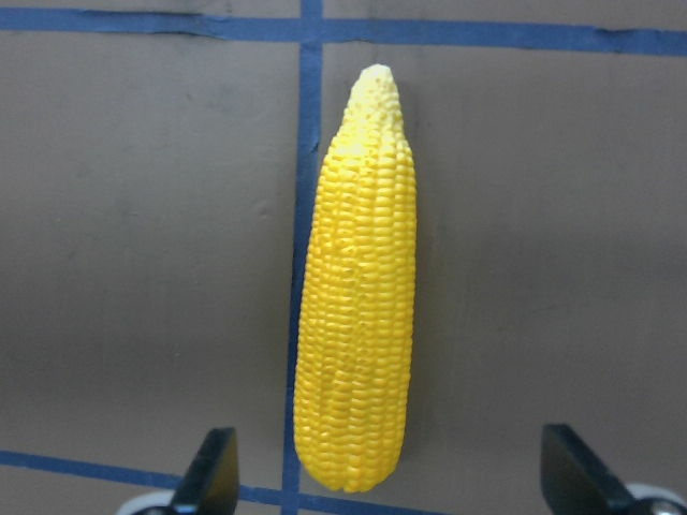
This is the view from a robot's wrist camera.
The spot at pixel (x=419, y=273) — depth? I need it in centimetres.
23.8
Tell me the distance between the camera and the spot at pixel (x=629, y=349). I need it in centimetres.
23.2
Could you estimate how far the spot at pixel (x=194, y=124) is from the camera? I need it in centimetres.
23.7
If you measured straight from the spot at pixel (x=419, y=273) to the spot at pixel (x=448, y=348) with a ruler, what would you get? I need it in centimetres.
4.0
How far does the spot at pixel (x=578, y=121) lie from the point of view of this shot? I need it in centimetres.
21.5
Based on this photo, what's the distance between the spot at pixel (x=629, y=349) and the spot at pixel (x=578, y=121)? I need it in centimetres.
10.8
